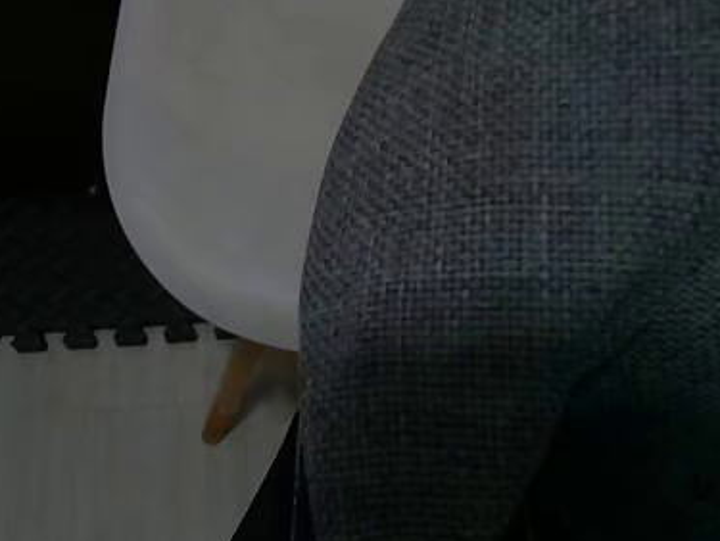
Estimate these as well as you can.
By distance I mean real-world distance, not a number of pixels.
**Question:** Between the spot at pixel 528,440 and the spot at pixel 367,317, what's the distance? A rough figure will do.
**Answer:** 17 mm.

**Question:** Figure out whether the spot at pixel 367,317 or the spot at pixel 47,401 is nearer the camera.
A. the spot at pixel 367,317 B. the spot at pixel 47,401
**Answer:** A.

**Question:** Depth to the spot at pixel 667,215, please.
A. 106 mm B. 168 mm C. 66 mm D. 42 mm
**Answer:** C.

**Question:** Of the spot at pixel 348,440 and the spot at pixel 123,98, which has the smaller depth?
A. the spot at pixel 348,440 B. the spot at pixel 123,98
**Answer:** A.

**Question:** The spot at pixel 431,275: less than 40 mm from camera?
A. Yes B. No
**Answer:** B.

